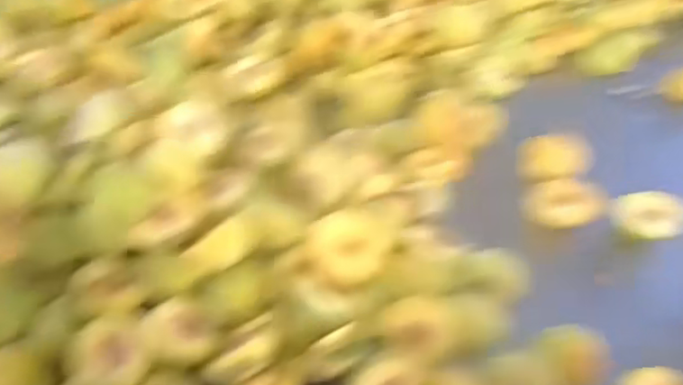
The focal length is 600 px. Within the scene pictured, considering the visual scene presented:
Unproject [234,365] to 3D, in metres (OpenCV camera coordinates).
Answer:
(-0.083, 0.134, 0.462)

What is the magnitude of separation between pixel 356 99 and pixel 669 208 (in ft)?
1.149

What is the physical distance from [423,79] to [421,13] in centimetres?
9.2

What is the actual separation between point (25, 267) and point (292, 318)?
0.241 m

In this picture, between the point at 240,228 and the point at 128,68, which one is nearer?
the point at 240,228

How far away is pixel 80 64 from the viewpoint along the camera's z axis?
0.626 m

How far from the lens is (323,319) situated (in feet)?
1.609

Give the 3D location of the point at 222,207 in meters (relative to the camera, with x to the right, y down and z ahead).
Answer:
(-0.104, 0.013, 0.519)

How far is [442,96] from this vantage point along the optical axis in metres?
0.787

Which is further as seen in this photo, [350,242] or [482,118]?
[482,118]

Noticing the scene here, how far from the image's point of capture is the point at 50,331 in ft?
1.553

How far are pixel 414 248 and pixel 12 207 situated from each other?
36.3 cm

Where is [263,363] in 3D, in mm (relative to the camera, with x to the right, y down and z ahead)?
(-62, 135, 473)

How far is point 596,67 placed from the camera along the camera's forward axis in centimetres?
87.1

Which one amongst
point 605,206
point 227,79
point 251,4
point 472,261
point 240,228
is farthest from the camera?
point 251,4

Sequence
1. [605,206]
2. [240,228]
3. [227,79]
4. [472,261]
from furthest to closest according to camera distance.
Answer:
[227,79] → [605,206] → [472,261] → [240,228]

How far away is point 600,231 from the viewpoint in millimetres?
633

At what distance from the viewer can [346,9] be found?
784 mm

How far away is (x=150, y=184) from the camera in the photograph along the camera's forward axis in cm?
50.6

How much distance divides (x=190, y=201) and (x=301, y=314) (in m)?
0.135

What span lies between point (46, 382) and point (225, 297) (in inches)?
6.09

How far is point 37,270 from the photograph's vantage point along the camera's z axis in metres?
0.513

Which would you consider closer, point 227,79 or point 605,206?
point 605,206
